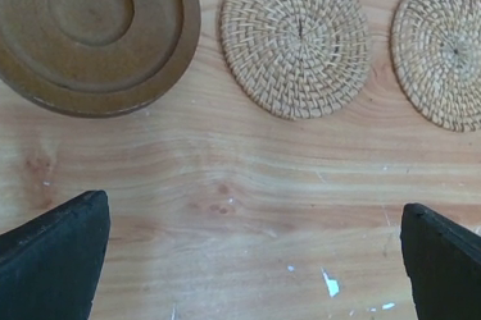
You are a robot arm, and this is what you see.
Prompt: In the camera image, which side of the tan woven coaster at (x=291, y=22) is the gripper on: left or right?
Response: left

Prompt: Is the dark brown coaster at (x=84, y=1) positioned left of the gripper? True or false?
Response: true

